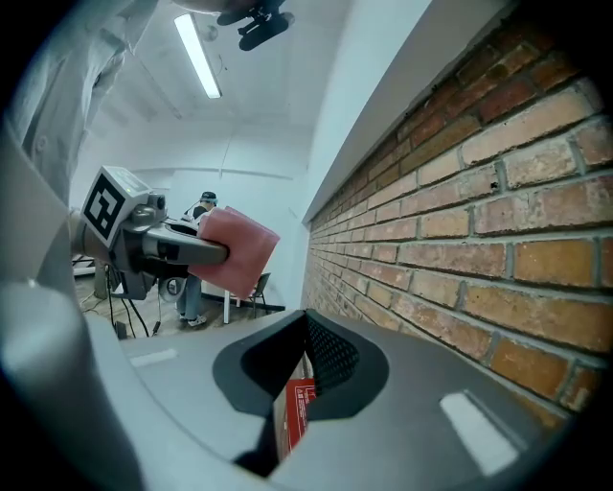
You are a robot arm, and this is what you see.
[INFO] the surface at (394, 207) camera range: 0.37 metres
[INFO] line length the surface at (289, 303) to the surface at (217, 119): 3.71 metres
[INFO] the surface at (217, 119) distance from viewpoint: 2.12 metres
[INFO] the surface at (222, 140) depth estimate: 2.13 metres
